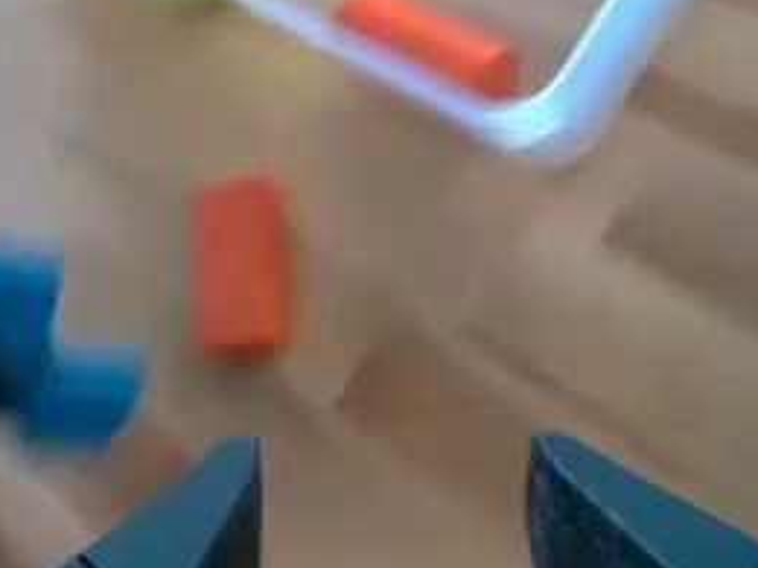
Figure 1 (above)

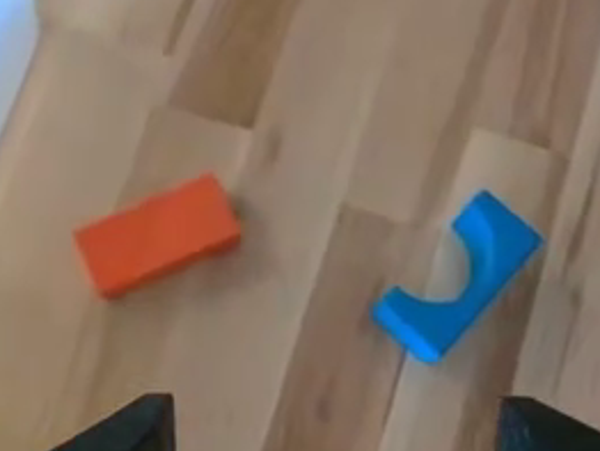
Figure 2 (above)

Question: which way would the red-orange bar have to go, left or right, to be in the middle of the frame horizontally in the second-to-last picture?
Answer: right

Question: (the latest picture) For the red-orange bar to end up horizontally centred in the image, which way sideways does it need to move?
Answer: right

